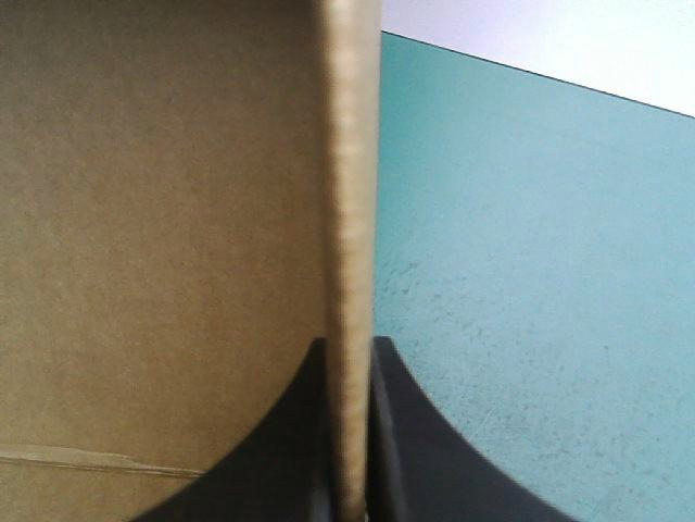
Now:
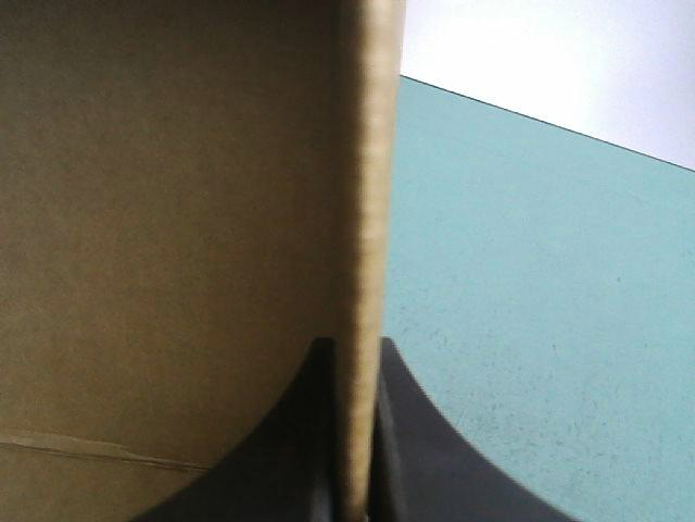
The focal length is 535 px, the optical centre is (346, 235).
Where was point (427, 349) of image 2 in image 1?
[458, 340]
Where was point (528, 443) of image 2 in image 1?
[561, 449]
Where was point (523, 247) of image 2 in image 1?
[583, 236]
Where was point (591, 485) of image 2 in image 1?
[632, 504]
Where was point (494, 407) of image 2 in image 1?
[526, 407]
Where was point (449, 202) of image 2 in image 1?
[500, 187]
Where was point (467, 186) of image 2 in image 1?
[523, 169]
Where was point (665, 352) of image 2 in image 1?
out of view
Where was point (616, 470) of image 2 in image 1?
[665, 491]
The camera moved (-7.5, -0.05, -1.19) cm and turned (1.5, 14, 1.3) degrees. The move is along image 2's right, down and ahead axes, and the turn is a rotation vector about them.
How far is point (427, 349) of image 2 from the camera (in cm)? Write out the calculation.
In image 1: (458, 340)
Lens distortion: small
Corrected for the turn = (458, 340) rotated by (-1.5, -14, -1.3) degrees = (328, 351)
Disparity in x = 328 - 427 = -99 px
Pixels from centre = 328 - 346 = -18 px
Depth = (focal length × move right - pixels from centre × move ahead) / disparity = (535 × (-7.5) - (-18) × (-1.19)) / (-99) = (-4012.5 - 21.42) / (-99) = -4033.92 / (-99) = 40.7 cm
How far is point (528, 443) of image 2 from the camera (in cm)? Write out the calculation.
In image 1: (561, 449)
Lens distortion: small
Corrected for the turn = (561, 449) rotated by (-1.5, -14, -1.3) degrees = (426, 448)
Disparity in x = 426 - 528 = -102 px
Pixels from centre = 426 - 346 = 80 px
Depth = (focal length × move right - pixels from centre × move ahead) / disparity = (535 × (-7.5) - 80 × (-1.19)) / (-102) = (-4012.5 - (-95.2)) / (-102) = -3917.3 / (-102) = 38.4 cm
